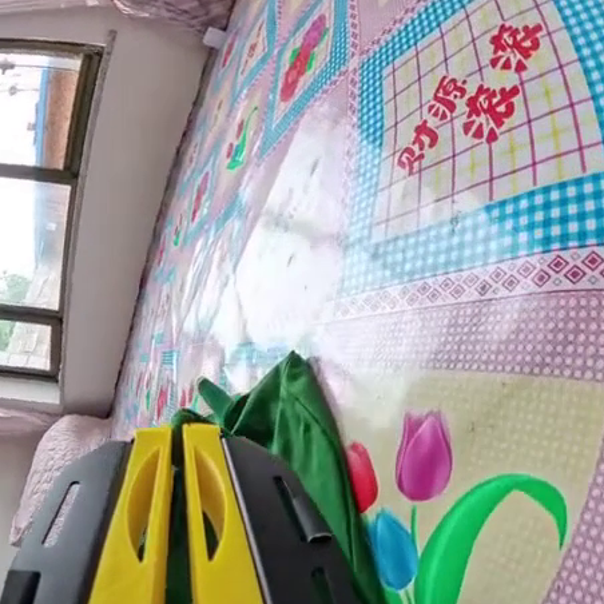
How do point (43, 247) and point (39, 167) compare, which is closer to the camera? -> Point (39, 167).
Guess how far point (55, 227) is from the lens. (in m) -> Roughly 2.30 metres.
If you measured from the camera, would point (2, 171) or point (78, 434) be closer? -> Point (2, 171).
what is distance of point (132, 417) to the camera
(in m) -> Roughly 1.85 metres.
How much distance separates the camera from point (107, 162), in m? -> Roughly 2.03 metres.
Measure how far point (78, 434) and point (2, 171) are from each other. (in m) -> Roughly 2.30 metres.
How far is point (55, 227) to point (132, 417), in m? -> Roughly 1.50 metres.
